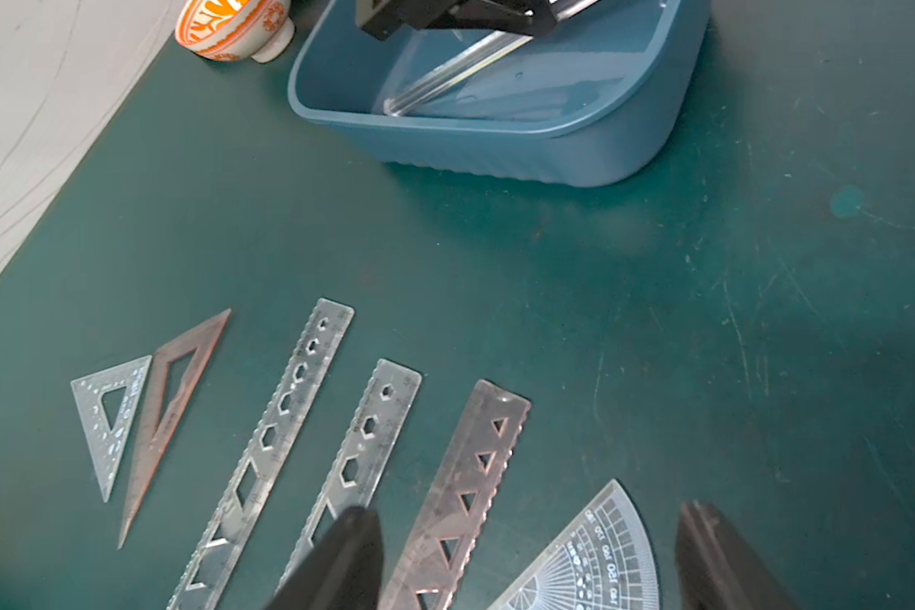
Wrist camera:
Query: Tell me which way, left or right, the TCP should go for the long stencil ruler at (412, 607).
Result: Left.
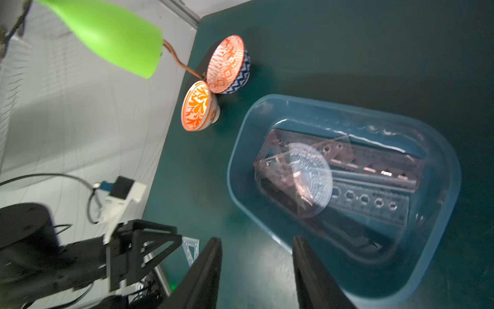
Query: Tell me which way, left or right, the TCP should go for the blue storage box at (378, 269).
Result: Right.
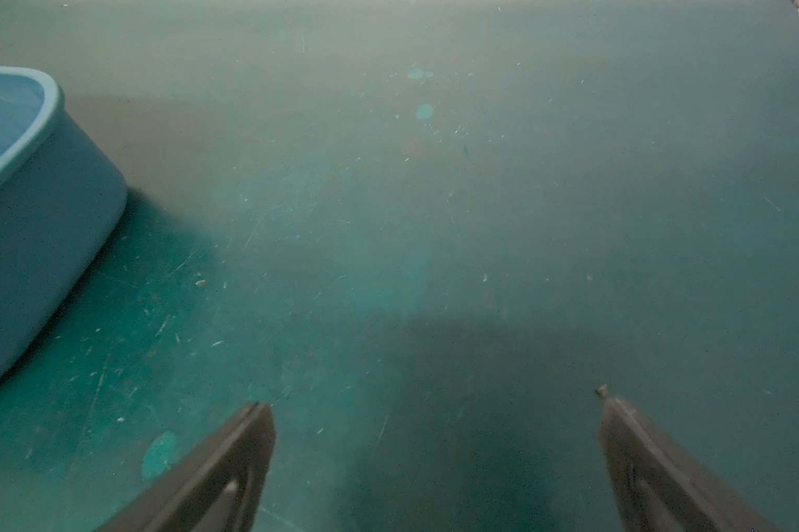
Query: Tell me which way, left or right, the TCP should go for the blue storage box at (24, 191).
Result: Left.
